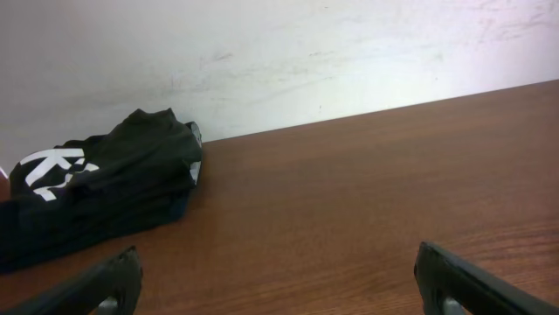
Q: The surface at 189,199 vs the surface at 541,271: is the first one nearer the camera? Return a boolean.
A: false
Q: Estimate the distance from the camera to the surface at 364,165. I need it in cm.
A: Around 46.1 centimeters.
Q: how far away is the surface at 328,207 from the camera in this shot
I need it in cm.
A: About 38.2 centimeters from the camera.
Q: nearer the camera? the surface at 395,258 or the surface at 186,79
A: The surface at 395,258, by the look of it.
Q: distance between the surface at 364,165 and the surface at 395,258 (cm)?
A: Straight line: 18.9 centimeters.
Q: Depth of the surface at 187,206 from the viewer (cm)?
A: The depth is 43.3 centimeters.
